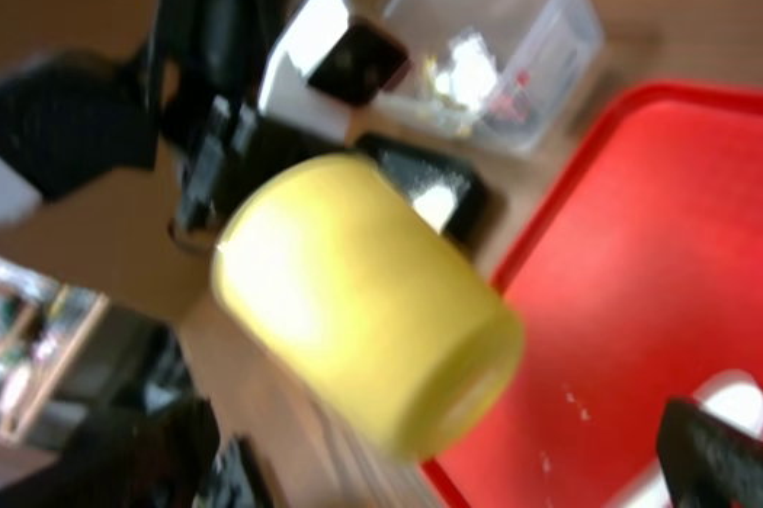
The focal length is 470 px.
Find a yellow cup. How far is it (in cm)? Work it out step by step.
Pixel: (358, 295)
Opposite edges: (299, 373), (437, 236)
Apparent span = √((437 − 299)² + (373 − 236)²) = 194 px
Physical span ≈ 5.9 cm
Depth = focal length × physical span / apparent span = 470 × 5.9 / 194 = 14.3 cm
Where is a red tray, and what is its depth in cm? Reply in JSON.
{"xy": [704, 261], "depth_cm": 34.1}
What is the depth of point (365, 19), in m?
0.21
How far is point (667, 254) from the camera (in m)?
0.36
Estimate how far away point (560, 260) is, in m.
0.42
